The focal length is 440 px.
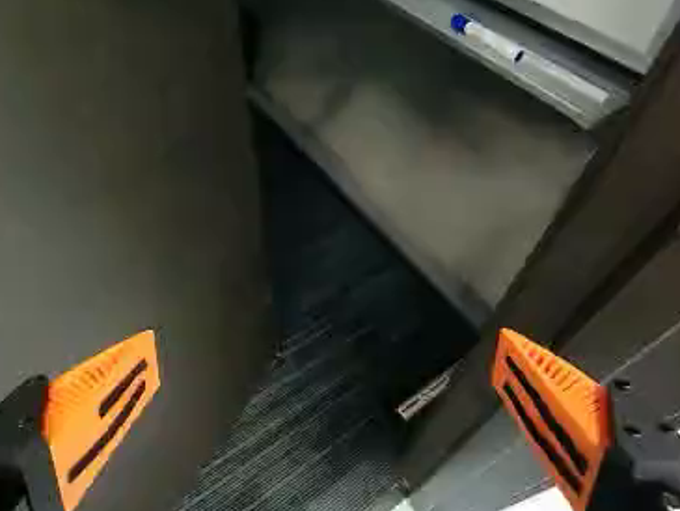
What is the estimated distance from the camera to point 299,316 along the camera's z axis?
3.527 feet

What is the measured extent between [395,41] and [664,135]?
84.6 centimetres

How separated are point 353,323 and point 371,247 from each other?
0.790ft

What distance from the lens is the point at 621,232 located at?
259mm

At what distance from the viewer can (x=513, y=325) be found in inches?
14.95

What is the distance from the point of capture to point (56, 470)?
0.117m

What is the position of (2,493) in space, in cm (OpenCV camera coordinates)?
(-8.0, 5.6, 10.2)

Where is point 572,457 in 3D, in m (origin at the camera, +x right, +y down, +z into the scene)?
(0.067, 0.059, 0.134)

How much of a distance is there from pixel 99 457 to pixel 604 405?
15.7 cm

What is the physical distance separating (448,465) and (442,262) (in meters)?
0.579

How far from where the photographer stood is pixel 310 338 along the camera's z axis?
1.042 metres

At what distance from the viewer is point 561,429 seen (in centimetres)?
13.9

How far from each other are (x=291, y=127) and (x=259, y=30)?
342mm

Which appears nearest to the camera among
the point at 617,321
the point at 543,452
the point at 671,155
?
the point at 543,452

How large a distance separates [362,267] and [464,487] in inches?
25.11

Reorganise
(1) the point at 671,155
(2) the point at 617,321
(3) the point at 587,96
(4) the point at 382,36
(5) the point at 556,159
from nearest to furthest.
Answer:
(1) the point at 671,155 < (2) the point at 617,321 < (3) the point at 587,96 < (5) the point at 556,159 < (4) the point at 382,36

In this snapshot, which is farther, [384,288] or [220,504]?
[384,288]

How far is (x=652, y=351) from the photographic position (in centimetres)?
27.3

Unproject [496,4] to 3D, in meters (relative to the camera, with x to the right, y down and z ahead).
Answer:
(0.211, -0.339, 0.596)

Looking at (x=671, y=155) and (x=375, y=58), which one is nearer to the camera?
(x=671, y=155)

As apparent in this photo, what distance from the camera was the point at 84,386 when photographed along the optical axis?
135 mm

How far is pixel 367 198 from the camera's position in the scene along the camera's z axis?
1.262 metres
